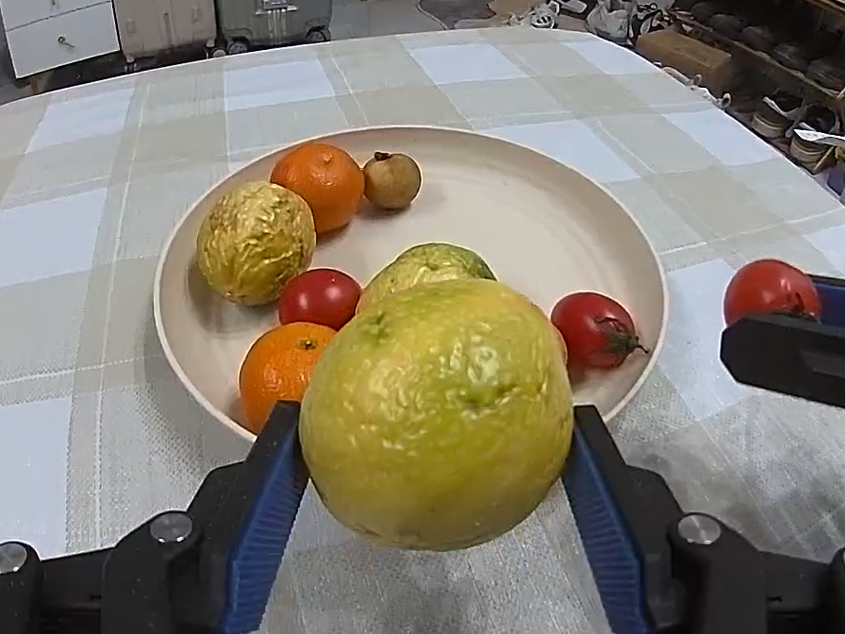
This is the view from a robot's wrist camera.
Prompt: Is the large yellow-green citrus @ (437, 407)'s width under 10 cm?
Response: yep

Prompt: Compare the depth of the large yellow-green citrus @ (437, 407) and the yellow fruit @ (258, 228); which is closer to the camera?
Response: Pretty sure it's the large yellow-green citrus.

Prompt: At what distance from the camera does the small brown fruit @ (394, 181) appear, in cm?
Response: 30 cm.

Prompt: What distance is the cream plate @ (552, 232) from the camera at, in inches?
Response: About 12 in from the camera.

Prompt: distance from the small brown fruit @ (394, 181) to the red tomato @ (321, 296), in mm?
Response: Close to 100 mm.

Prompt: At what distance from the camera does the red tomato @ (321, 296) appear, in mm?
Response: The depth is 220 mm.

